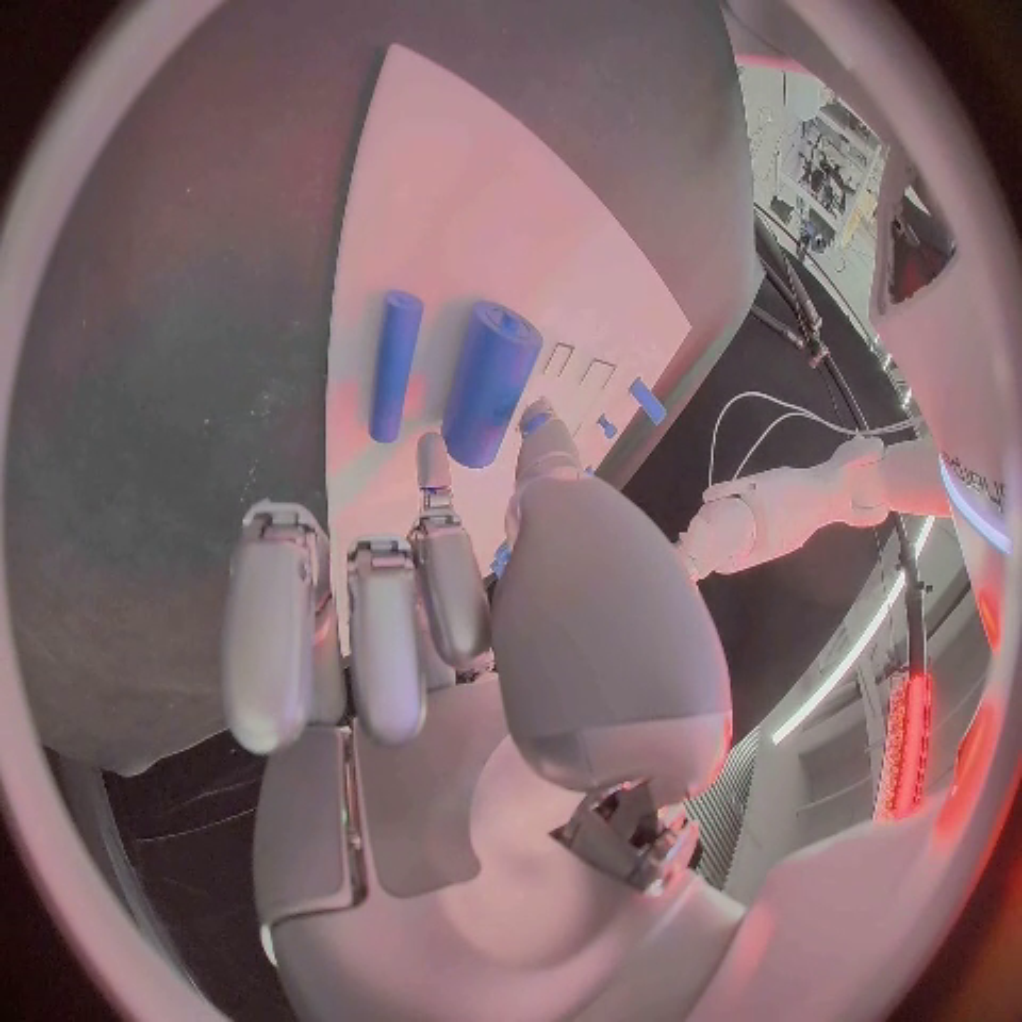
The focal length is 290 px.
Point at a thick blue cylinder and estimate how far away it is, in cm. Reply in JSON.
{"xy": [403, 314], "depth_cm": 8.4}
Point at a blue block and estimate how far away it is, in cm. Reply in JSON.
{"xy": [639, 392], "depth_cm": 26.4}
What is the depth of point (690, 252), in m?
0.18
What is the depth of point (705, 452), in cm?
64.0
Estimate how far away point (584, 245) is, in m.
0.12
